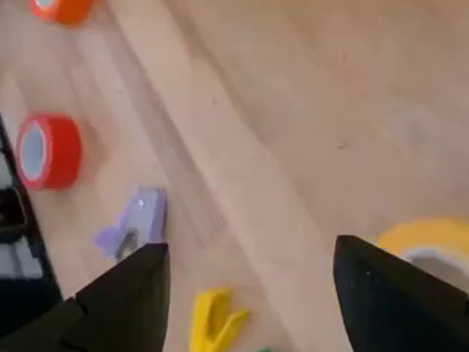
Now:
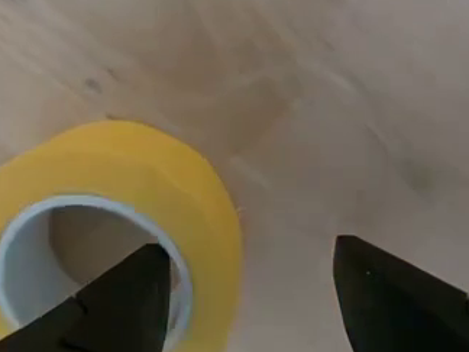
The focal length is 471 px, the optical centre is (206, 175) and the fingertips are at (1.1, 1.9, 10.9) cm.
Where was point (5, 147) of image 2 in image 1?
[389, 221]
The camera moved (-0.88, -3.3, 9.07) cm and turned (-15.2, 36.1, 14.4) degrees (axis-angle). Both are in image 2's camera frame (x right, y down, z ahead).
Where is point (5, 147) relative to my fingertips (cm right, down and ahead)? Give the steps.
In image 1: (389, 221)
Lens distortion: small
Corrected for the turn = (389, 221) rotated by (15.2, -36.1, -14.4) degrees = (72, 85)
Shift in x = 72 - 5 = 67 px
Pixels from centre = 72 - 206 = -134 px
Depth = (focal length * move right - pixels from centre * move ahead) / shift = (471 * (-0.88) - (-134) * 9.07) / 67 = (-414.48 - (-1215.38)) / 67 = 800.9 / 67 = 12.0 cm
Right of the camera = (x - centre x) * depth / focal length = (5 - 206) * 12.0 / 471 = -5.1 cm
Down from the camera = (y - centre y) * depth / focal length = (147 - 175) * 12.0 / 471 = -0.7 cm
Offset = (right, down, depth) - fingertips = (-5.1, -0.7, 12.0) - (1.1, 1.9, 10.9) = (-6.2, -2.6, 1.1) cm
Between the fingers? no
